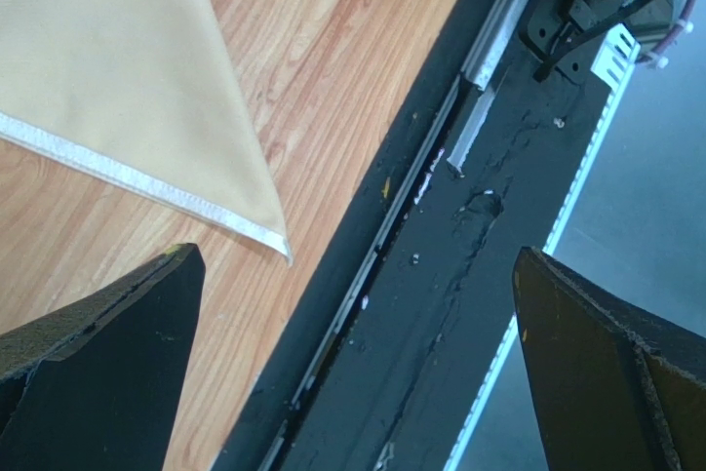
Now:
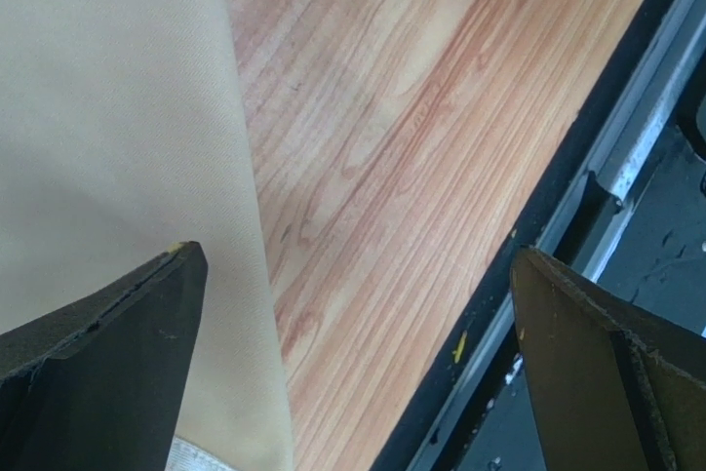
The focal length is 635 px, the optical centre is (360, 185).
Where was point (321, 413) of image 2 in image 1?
[291, 204]
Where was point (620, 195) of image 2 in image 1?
[481, 84]
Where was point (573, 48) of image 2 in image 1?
out of view
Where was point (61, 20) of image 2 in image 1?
out of view
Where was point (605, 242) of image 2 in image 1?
[474, 115]
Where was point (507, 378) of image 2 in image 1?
[415, 200]
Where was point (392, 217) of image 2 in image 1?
[321, 91]
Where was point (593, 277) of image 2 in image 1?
[469, 138]
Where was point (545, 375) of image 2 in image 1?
on the gripper
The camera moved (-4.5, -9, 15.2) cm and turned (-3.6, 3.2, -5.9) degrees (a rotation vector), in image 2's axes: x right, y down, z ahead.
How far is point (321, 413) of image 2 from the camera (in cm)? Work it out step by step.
Same point in image 1: (291, 204)
Lens distortion: small
Corrected for the turn = (291, 204) rotated by (3.6, -3.2, 5.9) degrees = (255, 155)
Disparity in y = 155 - 413 = -258 px
Pixels from centre = 155 - 185 = -30 px
Depth = (focal length · move down - pixels from centre · move ahead) / disparity = (635 · (-9) - (-30) · 15.2) / (-258) = (-5715 - (-456)) / (-258) = -5259 / (-258) = 20.4 cm
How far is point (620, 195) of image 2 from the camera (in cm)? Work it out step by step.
Same point in image 1: (481, 84)
Lens distortion: small
Corrected for the turn = (481, 84) rotated by (3.6, -3.2, 5.9) degrees = (458, 55)
Disparity in x = 458 - 620 = -162 px
Pixels from centre = 458 - 360 = 98 px
Depth = (focal length · move right - pixels from centre · move ahead) / disparity = (635 · (-4.5) - 98 · 15.2) / (-162) = (-2857.5 - 1489.6) / (-162) = -4347.1 / (-162) = 26.8 cm
